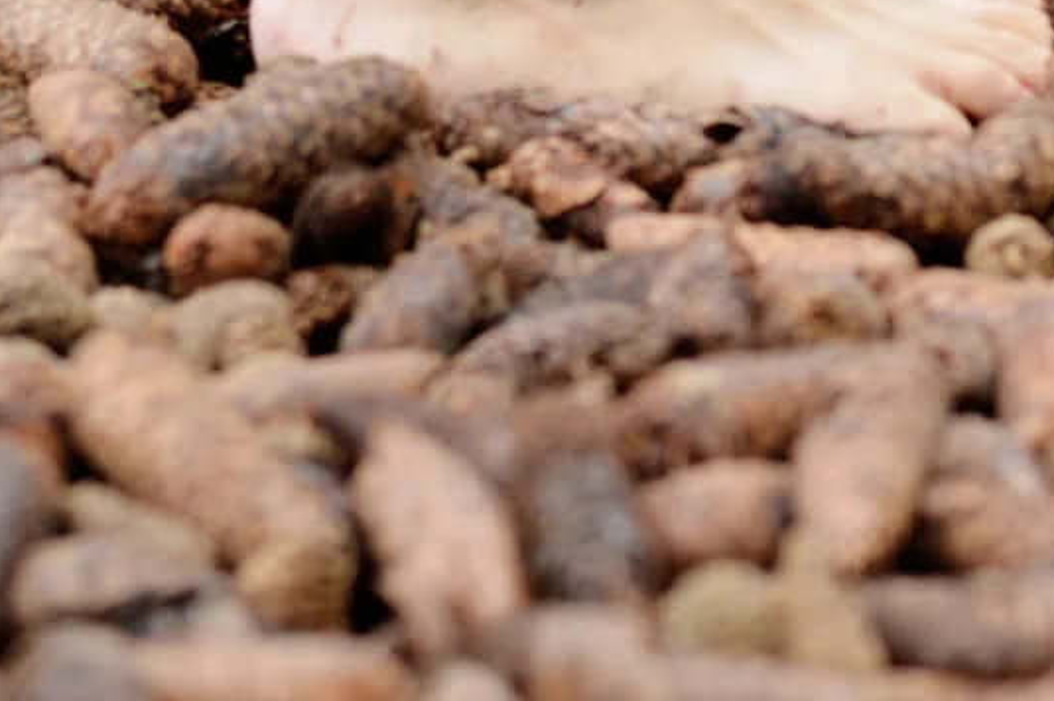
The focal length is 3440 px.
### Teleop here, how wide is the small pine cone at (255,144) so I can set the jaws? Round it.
about 3 centimetres

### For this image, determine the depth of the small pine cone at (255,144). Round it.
about 93 centimetres

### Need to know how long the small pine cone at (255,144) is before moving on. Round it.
about 10 centimetres

